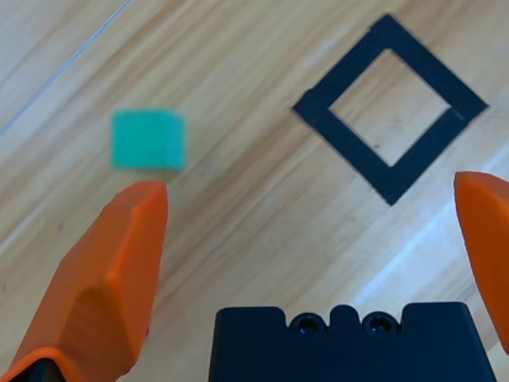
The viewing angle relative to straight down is 9°.
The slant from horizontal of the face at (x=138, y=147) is 1°.
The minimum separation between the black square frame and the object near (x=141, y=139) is 8.1 cm.
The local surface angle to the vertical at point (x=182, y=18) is 90°.
